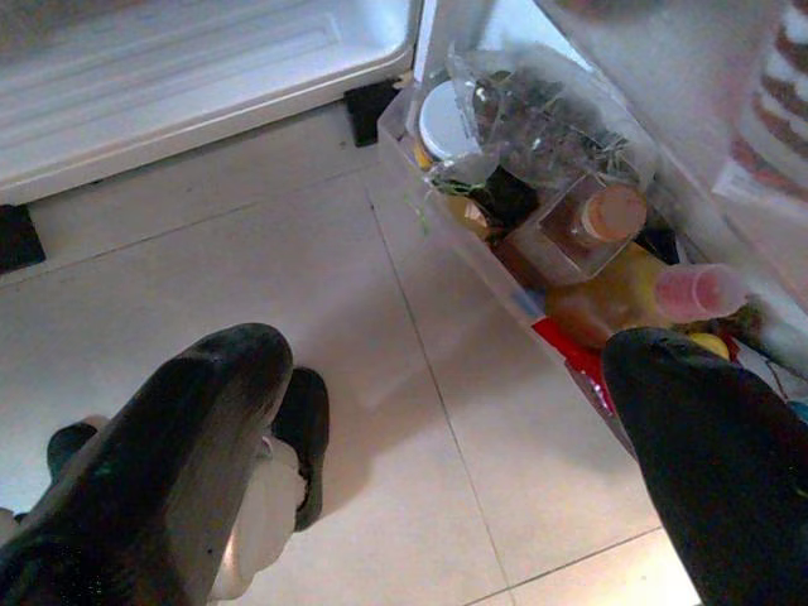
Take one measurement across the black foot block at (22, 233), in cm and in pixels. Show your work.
Physical size ~ 7.4 cm
Edge pixels: (22, 206), (22, 267)
Apparent size = 267 - 206 = 61 px
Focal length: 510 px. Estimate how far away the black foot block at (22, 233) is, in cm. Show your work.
Distance from the camera = focal length * physical size / apparent size = 510 * 7.4 / 61 = 61.9 cm
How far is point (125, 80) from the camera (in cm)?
55.6
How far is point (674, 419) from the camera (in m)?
0.08
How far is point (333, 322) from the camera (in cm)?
65.3
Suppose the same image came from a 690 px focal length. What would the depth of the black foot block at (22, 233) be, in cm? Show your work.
Distance from the camera = focal length * physical size / apparent size = 690 * 7.4 / 61 = 83.7 cm
